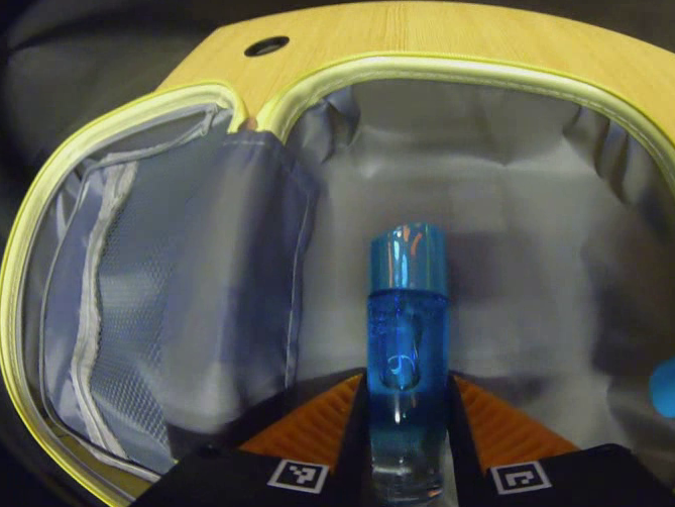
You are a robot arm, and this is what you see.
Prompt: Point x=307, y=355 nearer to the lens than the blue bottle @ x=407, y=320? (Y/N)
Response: N.

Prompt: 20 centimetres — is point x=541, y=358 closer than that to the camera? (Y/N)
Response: Y.

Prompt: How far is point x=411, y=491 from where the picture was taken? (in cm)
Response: 10.6 centimetres.

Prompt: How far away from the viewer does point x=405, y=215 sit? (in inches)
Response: 7.6 inches.

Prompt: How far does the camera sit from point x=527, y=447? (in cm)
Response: 7.0 centimetres.

